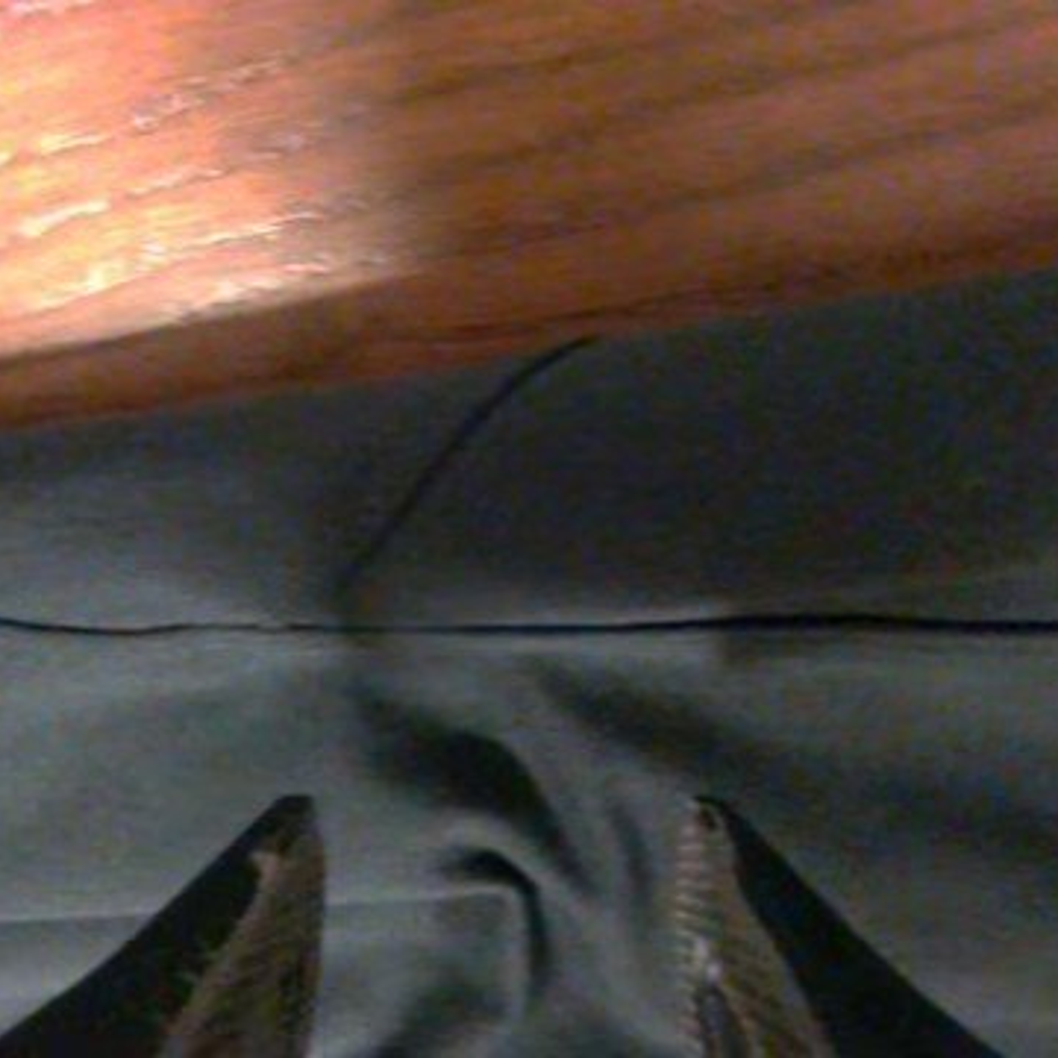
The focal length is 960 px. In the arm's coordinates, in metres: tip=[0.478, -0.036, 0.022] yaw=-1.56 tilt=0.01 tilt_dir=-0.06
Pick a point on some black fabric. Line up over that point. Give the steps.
Black fabric: at (953, 571)
Going straight down, the gripper lands at: (502, 706)
Offset right in the picture ~ 0.052 m
Offset up in the picture ~ 0.020 m
Picture right, in the arm's axes = (cos(yaw), sin(yaw)) = (cos(-1.56), sin(-1.56)) = (0.011, -1.000)
Picture up, in the arm's axes = (-sin(yaw), cos(yaw)) = (1.000, 0.011)
Move = offset right * picture right + offset up * picture up = 0.052 * (0.011, -1.000) + 0.020 * (1.000, 0.011) = (0.021, -0.052) m
Goal = tip + move = (0.478, -0.036) + (0.021, -0.052) = (0.499, -0.088) m
Length of the move = sqrt(0.021**2 + (-0.052)**2) = 0.056 m
Lined up to begin with (within 0.02 m)? 0.056 >= 0.02, so no
